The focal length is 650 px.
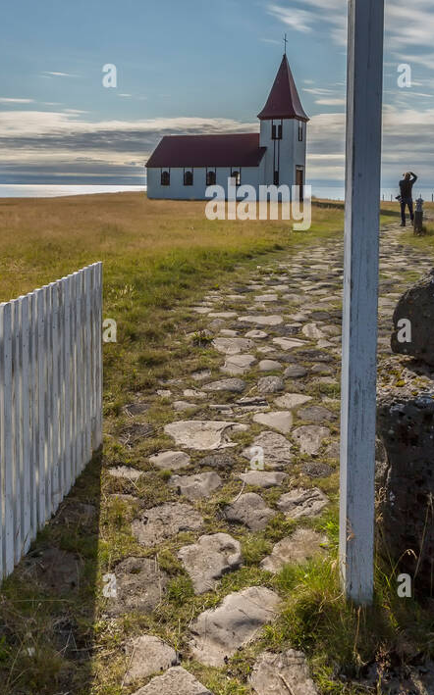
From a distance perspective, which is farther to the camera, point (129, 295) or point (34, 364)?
point (129, 295)

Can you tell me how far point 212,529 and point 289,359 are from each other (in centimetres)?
348

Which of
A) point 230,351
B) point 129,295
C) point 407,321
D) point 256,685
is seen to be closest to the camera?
point 256,685

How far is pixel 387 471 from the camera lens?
3.26 metres

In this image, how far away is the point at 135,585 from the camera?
362 cm

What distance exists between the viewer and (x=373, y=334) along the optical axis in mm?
3004

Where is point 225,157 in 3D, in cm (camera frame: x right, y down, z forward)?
(72, -1659, 5458)

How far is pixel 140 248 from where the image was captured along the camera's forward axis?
15.3 m

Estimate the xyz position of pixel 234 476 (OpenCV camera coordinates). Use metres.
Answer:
(0.13, 0.88, 4.73)

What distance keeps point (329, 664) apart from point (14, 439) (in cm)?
186

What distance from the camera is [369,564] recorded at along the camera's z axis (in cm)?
319

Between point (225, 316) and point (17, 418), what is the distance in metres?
6.06

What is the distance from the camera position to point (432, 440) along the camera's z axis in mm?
3079

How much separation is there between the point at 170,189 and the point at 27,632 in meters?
57.0

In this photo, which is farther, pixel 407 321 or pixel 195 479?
pixel 195 479

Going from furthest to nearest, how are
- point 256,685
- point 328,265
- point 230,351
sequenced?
1. point 328,265
2. point 230,351
3. point 256,685

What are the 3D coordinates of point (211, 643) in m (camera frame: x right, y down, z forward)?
(-0.01, 1.32, 3.19)

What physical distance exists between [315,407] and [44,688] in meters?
3.49

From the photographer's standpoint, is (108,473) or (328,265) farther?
(328,265)

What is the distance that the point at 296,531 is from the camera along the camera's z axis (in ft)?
13.2

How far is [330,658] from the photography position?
3.05 meters

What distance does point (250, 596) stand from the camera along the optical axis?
349cm

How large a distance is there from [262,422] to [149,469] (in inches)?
44.8
